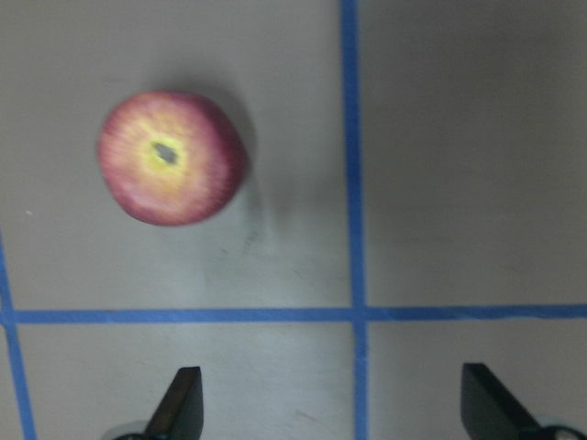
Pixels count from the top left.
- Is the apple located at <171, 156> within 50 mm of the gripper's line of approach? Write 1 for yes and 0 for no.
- 0
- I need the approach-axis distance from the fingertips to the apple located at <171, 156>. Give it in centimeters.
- ~5.5 cm
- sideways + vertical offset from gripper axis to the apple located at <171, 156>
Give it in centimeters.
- left by 7.3 cm, up by 8.3 cm
